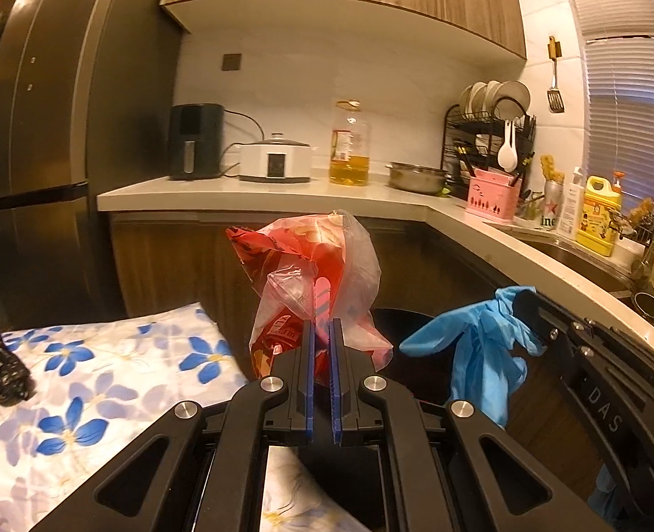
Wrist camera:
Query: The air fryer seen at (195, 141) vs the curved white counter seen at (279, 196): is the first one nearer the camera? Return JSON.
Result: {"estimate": false}
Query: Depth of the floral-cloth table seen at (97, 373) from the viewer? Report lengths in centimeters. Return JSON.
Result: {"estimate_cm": 26.0}
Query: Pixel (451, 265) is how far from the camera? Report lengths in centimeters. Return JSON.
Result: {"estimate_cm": 65.6}
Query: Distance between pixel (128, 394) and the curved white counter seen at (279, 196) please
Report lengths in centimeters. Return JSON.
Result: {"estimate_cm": 57.3}
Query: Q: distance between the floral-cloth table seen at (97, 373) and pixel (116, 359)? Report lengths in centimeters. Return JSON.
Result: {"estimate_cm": 4.4}
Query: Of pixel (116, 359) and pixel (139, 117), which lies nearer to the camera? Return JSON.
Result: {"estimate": "pixel (116, 359)"}
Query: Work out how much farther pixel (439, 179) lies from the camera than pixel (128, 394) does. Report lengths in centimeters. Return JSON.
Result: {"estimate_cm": 80.2}
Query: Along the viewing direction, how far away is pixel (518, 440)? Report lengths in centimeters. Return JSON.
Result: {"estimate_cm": 33.5}
